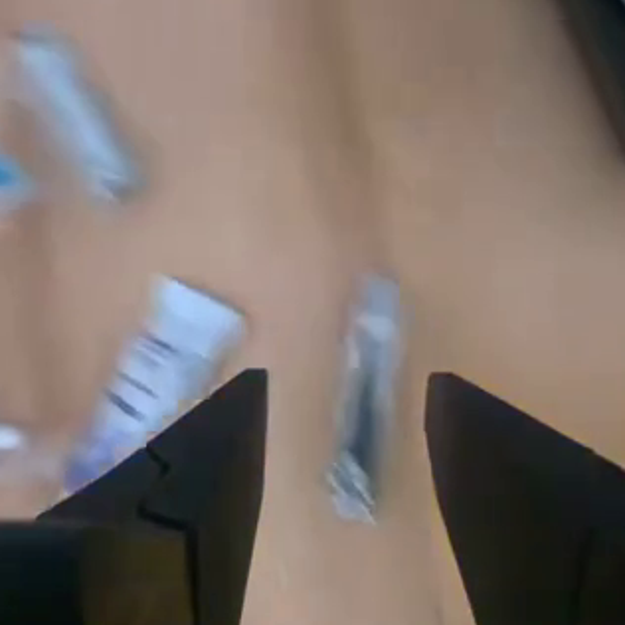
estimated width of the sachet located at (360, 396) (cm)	1.8
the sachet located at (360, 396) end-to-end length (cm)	8.3
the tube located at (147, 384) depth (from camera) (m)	0.219
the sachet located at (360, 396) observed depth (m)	0.217
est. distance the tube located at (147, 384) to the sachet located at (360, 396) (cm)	7.3
